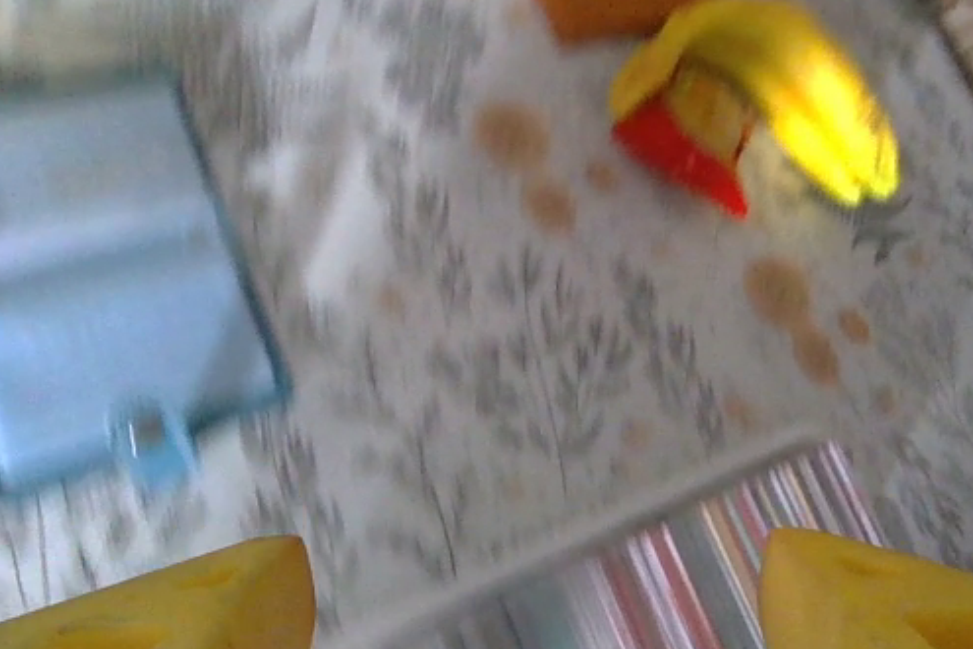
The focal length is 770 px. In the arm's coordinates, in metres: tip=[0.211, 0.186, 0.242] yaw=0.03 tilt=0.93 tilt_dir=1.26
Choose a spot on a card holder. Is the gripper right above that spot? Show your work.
Card holder: at (79, 248)
Going straight down, the gripper lands at: (291, 604)
Offset right in the image ~ -0.091 m
Offset up in the image ~ 0.123 m
Image right, in the arm's axes = (cos(yaw), sin(yaw)) = (cos(0.03), sin(0.03)) = (1.000, 0.030)
Image up, in the arm's axes = (-sin(yaw), cos(yaw)) = (-0.030, 1.000)
Move = offset right * image right + offset up * image up = -0.091 * (1.000, 0.030) + 0.123 * (-0.030, 1.000) = (-0.095, 0.120) m
Goal = tip + move = (0.211, 0.186) + (-0.095, 0.120) = (0.116, 0.306) m
Length of the move = sqrt((-0.095)**2 + 0.120**2) = 0.153 m
Lined up (within 0.02 m)? 0.153 >= 0.02, so no
